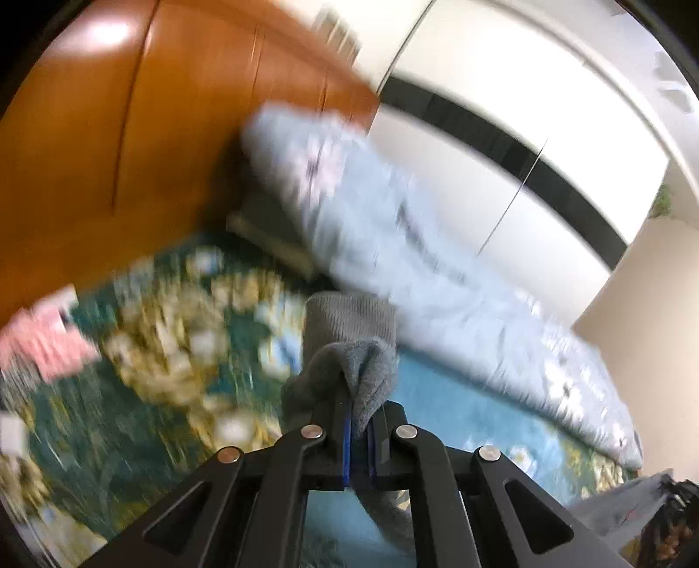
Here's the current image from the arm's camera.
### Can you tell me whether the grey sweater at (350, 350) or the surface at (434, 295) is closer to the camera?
the grey sweater at (350, 350)

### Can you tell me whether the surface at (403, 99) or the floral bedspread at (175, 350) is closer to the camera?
the floral bedspread at (175, 350)

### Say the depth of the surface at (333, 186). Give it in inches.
About 19.4 in from the camera.

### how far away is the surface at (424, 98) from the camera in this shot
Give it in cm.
It's roughly 126.5 cm from the lens.

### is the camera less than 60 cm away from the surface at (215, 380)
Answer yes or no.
Yes

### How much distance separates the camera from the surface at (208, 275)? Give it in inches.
Estimated at 18.8 in.

